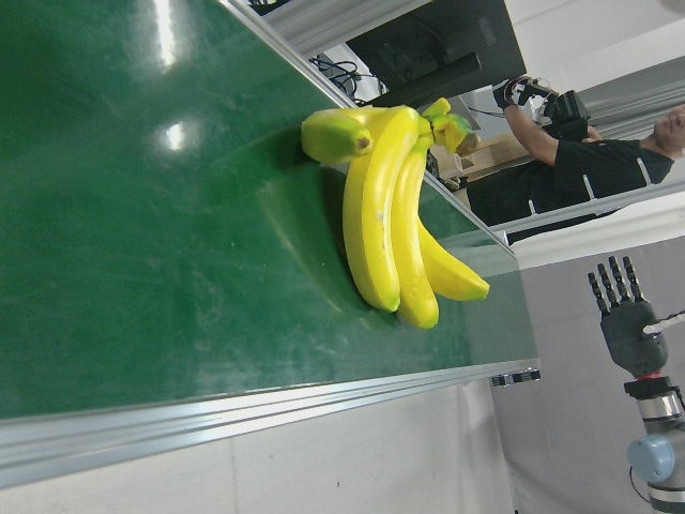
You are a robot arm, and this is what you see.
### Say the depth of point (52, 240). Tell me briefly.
Approximately 0.182m.

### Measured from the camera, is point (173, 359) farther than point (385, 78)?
nope

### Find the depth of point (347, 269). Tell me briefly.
Maybe 0.398m.

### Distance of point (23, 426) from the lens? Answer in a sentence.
The camera is 0.160m from point (23, 426).

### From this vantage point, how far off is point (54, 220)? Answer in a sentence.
Point (54, 220) sits about 0.185m away.

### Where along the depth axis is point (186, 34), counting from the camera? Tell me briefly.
About 0.285m.

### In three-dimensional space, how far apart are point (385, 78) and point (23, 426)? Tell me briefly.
Roughly 1.139m.

